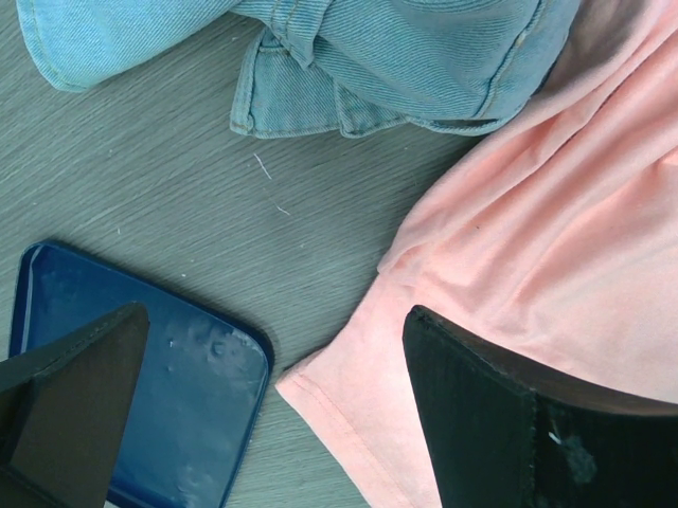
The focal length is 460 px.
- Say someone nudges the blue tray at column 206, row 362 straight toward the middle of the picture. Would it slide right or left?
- right
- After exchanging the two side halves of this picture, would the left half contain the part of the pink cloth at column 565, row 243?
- yes
